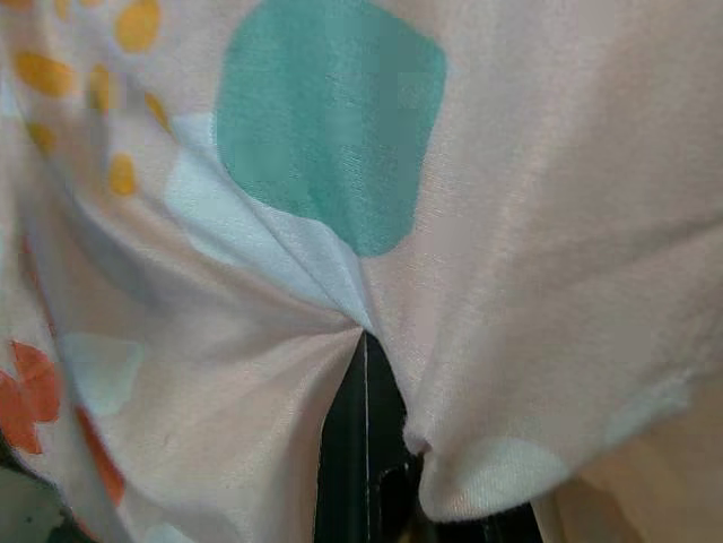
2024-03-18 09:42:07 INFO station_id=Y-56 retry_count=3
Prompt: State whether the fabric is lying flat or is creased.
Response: The fabric is creased and gathered into folds.

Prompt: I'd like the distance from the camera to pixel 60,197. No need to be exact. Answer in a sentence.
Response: In camera coordinates, pixel 60,197 has a depth of 11 cm.

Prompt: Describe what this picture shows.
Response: A close-up of pale, patterned fabric hanging in folds, with a dark gap near the bottom centre.

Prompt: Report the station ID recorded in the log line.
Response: The station ID is Y-56.

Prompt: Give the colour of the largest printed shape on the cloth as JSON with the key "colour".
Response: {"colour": "teal green"}

